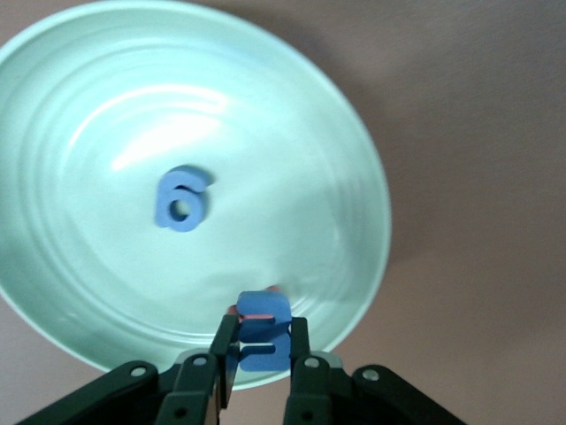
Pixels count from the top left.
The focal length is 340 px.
Q: depth from camera for the spot at pixel (499,16)
(Unit: cm) Number only.
A: 14.2
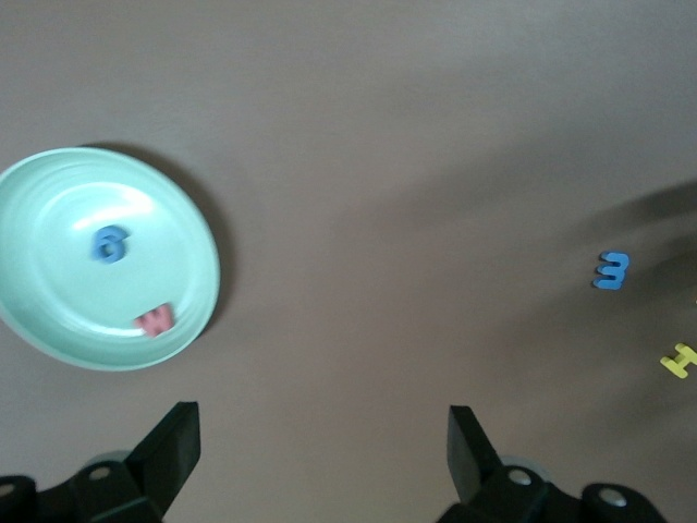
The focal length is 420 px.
Q: depth from camera for the spot at pixel (292,170)
(Unit: cm) Number only.
A: 36.4
